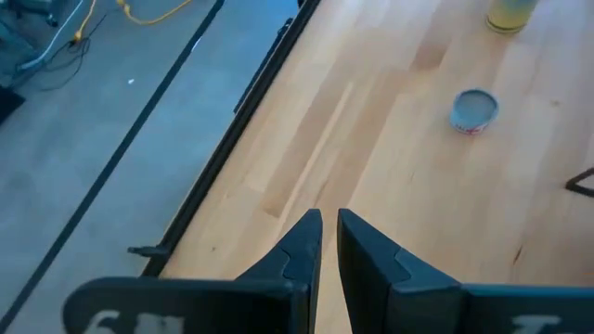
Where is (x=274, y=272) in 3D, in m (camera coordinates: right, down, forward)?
(-0.005, 0.021, 0.062)

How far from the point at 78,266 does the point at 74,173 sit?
597mm

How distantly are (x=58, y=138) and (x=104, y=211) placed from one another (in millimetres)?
751

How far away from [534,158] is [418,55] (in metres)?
0.26

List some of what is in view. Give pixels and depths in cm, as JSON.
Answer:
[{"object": "flat can", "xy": [473, 109], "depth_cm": 46.8}]

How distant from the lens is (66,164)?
6.167 ft

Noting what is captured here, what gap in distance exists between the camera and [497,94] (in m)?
0.49

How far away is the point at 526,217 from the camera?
419 millimetres

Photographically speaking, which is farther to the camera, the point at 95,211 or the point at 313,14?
the point at 95,211

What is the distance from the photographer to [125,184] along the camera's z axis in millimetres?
1706

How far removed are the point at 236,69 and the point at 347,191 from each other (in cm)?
158.8

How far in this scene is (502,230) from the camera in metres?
0.42

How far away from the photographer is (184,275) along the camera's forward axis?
1.649 ft

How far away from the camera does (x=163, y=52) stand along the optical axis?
2.08 m

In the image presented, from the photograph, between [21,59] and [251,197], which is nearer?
[251,197]

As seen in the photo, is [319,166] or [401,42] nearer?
[319,166]

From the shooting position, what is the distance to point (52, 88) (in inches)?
86.91

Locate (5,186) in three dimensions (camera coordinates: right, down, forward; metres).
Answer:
(-1.916, 0.103, 1.933)
